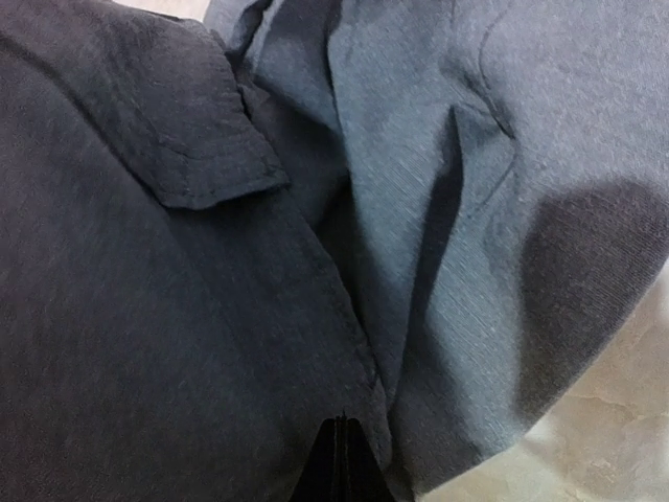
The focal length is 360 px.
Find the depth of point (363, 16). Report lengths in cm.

11.1 cm

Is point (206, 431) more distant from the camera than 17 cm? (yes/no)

no

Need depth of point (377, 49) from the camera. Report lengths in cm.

11.0 cm

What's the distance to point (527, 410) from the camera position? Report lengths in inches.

3.5 in

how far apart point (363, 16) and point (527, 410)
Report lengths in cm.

14.4 cm

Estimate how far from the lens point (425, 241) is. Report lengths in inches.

4.2 in

